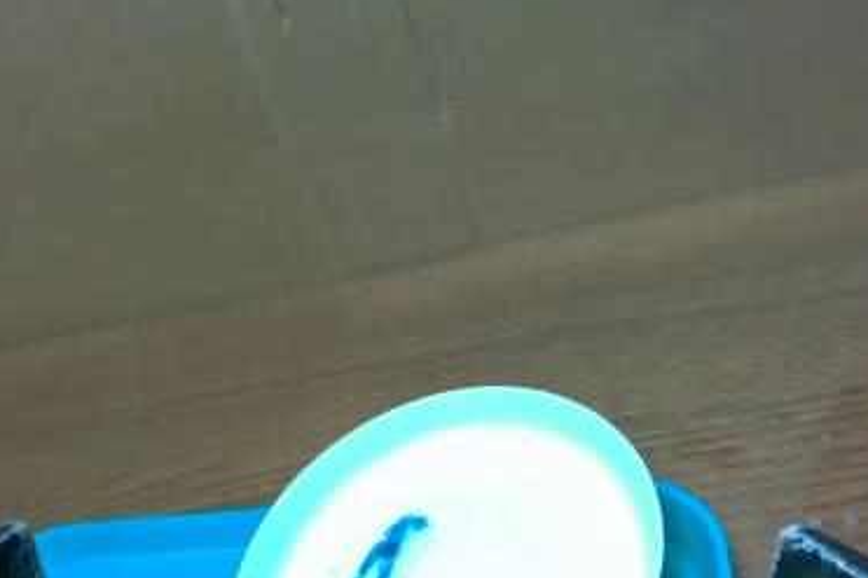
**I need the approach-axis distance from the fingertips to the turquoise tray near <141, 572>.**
241 mm more.

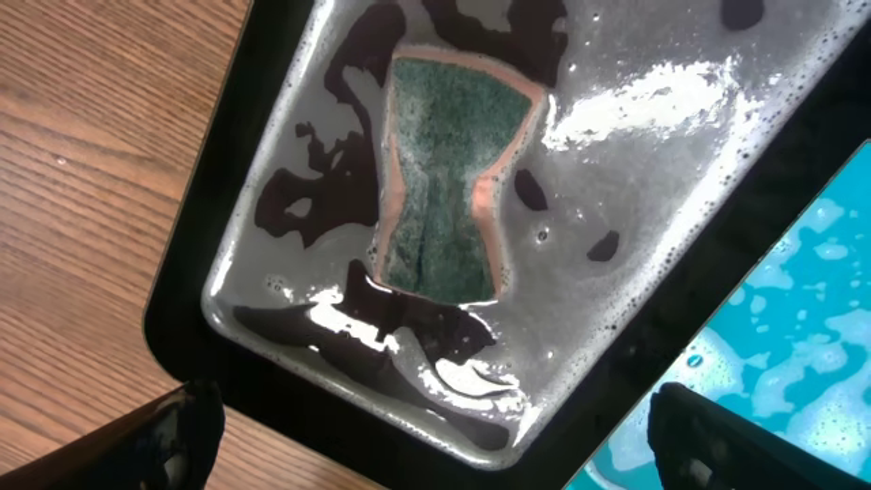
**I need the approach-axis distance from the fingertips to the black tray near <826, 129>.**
77 mm more.

